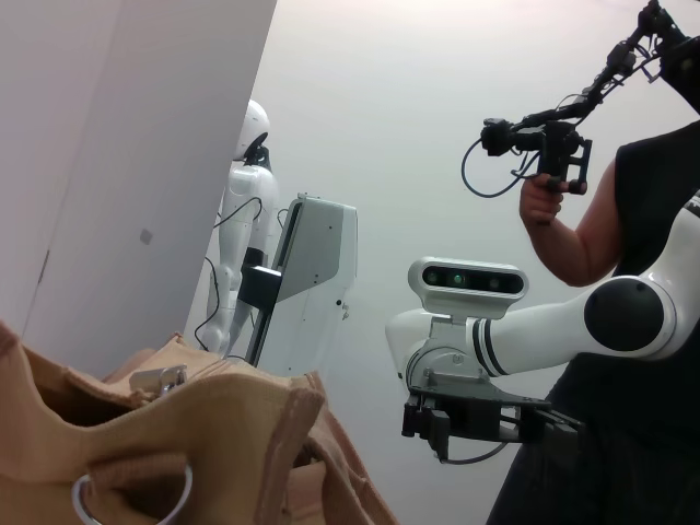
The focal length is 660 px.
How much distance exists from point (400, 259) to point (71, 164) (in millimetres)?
1878

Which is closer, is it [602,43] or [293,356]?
[293,356]

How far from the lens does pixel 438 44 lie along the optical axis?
276.0cm

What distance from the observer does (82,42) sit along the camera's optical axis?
0.79 m

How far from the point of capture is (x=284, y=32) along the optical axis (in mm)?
2670

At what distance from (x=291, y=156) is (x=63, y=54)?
6.111 feet

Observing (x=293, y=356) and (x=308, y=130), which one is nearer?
(x=293, y=356)

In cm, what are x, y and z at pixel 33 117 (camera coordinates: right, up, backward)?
(-33.9, 16.3, -73.9)

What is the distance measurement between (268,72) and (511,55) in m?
1.02

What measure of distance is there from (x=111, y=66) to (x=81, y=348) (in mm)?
371

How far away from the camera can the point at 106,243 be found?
34.91 inches

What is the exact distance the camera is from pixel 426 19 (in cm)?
276.2

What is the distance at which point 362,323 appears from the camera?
8.480 feet

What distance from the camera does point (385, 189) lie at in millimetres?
2654

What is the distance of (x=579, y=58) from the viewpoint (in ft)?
9.30

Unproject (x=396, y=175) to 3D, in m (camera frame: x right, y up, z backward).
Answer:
(0.216, 0.362, -2.667)

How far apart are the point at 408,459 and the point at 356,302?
62.5cm

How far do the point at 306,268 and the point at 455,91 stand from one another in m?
1.17

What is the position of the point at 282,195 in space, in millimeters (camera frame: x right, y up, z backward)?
(-233, 276, -2596)

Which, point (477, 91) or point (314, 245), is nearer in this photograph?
point (314, 245)

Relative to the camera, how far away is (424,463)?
2517 millimetres
